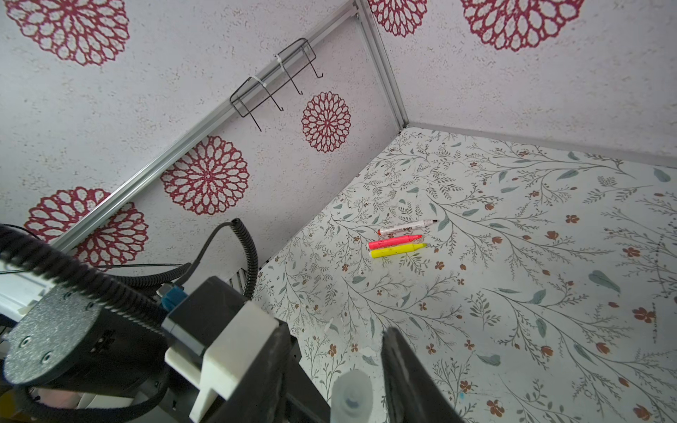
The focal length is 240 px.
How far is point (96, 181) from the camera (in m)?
0.528
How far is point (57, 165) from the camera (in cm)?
49.0
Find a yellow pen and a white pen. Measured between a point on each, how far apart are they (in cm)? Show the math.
Yellow pen: at (410, 247), depth ~ 48.7 cm
White pen: at (414, 225), depth ~ 51.4 cm
Difference in the image plane ~ 4.5 cm
Depth difference = 51.4 - 48.7 = 2.7 cm
Distance = sqrt(difference in the image plane**2 + depth difference**2) = sqrt(4.5**2 + 2.7**2) = 5.2 cm
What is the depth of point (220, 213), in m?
0.679
